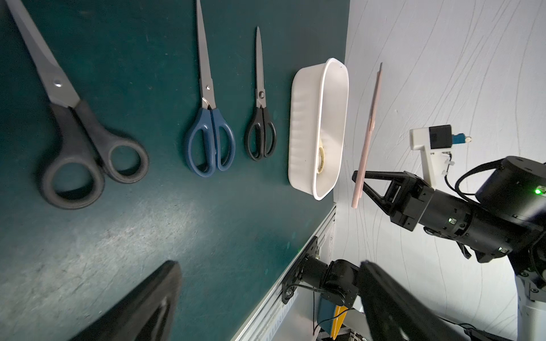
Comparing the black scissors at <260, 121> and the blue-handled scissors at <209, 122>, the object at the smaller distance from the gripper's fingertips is the blue-handled scissors.
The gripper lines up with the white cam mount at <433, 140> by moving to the right.
